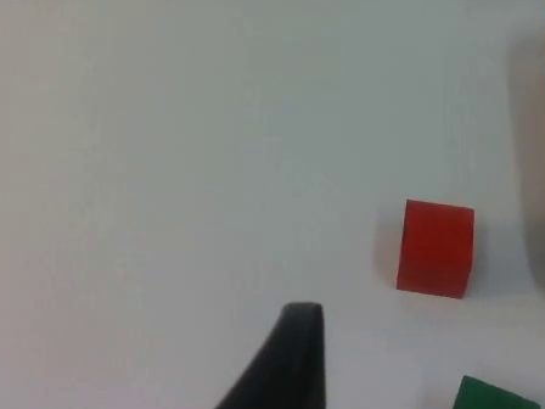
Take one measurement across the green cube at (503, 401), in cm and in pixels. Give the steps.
Real size: about 4.6 cm
Endpoints: (455, 401), (532, 401)
Size in pixels = 532 - 455 = 77 px
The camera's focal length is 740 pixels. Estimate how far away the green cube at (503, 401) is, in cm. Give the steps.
Depth = focal length * real size / size in pixels = 740 * 4.6 / 77 = 44.2 cm
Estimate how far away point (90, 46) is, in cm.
69.5
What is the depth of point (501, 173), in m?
0.616
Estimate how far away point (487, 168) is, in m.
0.619
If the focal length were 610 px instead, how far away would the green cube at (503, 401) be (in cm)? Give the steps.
Depth = focal length * real size / size in pixels = 610 * 4.6 / 77 = 36.4 cm
